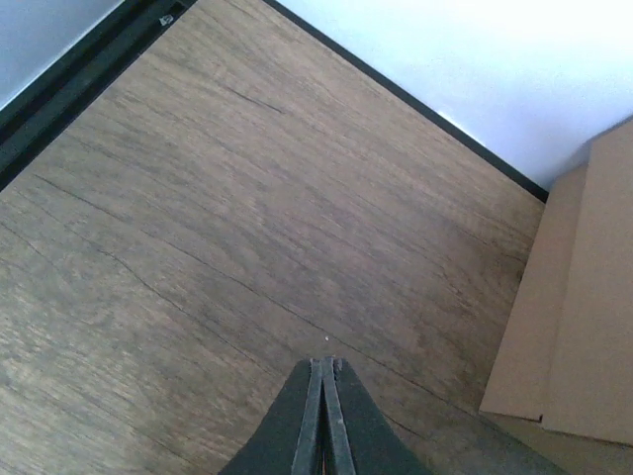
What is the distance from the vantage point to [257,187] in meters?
0.299

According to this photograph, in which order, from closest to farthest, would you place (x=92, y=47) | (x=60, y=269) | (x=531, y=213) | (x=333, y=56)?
1. (x=60, y=269)
2. (x=92, y=47)
3. (x=333, y=56)
4. (x=531, y=213)

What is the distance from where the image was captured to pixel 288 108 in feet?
1.078

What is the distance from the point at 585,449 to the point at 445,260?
160mm

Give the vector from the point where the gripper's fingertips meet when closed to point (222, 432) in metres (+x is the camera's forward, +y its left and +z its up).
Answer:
(0.149, 0.063, -0.087)

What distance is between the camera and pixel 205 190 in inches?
11.22

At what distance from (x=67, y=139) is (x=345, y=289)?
224 millimetres

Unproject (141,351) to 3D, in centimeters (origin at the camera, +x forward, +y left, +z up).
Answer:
(24.3, 11.3, -7.0)

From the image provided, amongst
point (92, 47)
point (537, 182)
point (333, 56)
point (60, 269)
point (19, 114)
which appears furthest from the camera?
point (537, 182)

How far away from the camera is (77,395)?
22.5 centimetres

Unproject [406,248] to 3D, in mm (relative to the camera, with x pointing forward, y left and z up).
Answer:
(327, -72, -7)

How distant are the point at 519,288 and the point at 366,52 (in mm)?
268

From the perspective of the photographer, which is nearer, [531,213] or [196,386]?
[196,386]

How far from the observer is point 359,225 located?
1.046 feet

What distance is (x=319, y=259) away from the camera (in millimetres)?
299

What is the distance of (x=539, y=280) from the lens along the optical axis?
33.4 centimetres

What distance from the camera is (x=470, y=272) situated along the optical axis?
0.342 metres

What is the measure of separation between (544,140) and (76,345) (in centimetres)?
42.3

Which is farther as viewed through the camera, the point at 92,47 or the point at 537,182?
the point at 537,182

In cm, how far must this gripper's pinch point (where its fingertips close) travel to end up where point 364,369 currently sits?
20.3

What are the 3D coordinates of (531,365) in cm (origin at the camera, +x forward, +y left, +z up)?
(28.4, -15.6, -9.2)

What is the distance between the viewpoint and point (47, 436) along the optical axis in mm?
216

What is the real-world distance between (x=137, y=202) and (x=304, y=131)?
14.3cm

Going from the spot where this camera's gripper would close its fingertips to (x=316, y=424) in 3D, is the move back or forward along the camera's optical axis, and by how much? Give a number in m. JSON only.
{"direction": "back", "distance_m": 0.028}

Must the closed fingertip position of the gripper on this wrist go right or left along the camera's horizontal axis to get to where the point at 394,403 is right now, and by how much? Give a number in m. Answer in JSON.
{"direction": "right", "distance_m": 0.054}

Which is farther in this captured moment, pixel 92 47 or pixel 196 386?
pixel 92 47

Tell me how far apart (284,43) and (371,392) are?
304 mm
